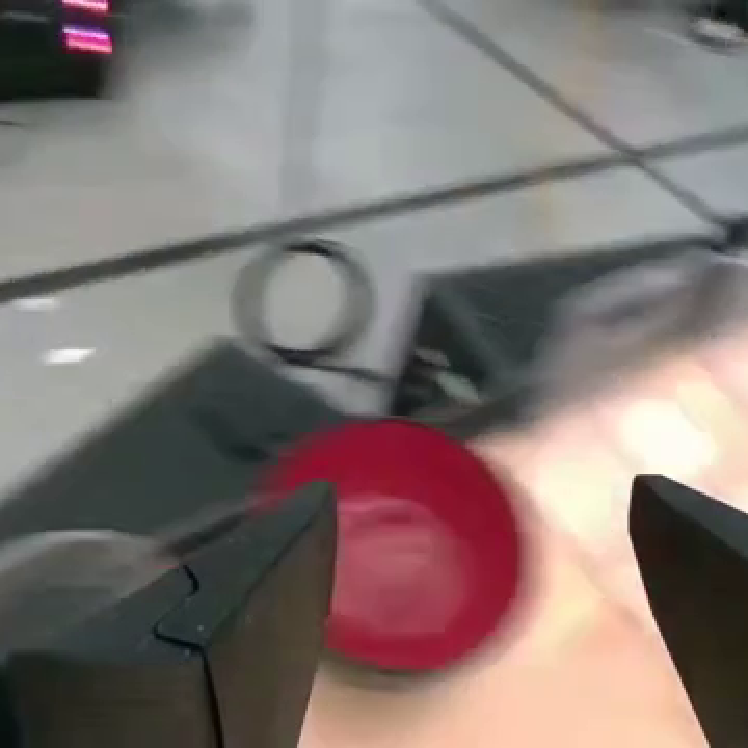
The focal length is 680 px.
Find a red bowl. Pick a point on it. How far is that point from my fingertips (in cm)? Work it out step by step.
Where the fingertips would meet: at (479, 498), depth: about 11.0 cm
Red bowl: at (402, 543), depth: about 28.8 cm
Ahead = object depth - fingertip depth = 28.8 - 11.0 = 17.8 cm
Right of the fingertips: about -1.6 cm
Down from the fingertips: about 5.0 cm
Distance = sqrt(ahead^2 + right^2 + down^2) = sqrt(17.8^2 + (-1.6)^2 + 5.0^2) = 18.6 cm
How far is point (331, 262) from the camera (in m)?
1.710
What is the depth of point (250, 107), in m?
2.174
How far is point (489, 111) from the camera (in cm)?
259.1
